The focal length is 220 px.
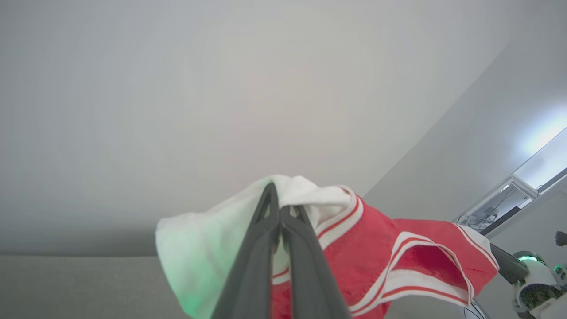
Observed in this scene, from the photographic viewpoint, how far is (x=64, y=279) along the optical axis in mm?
218

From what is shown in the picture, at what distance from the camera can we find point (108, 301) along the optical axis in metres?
0.22

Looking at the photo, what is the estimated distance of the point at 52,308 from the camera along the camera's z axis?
7.62 inches

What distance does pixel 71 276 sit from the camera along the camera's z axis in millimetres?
224

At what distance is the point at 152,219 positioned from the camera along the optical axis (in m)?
0.37

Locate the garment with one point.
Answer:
(376, 257)
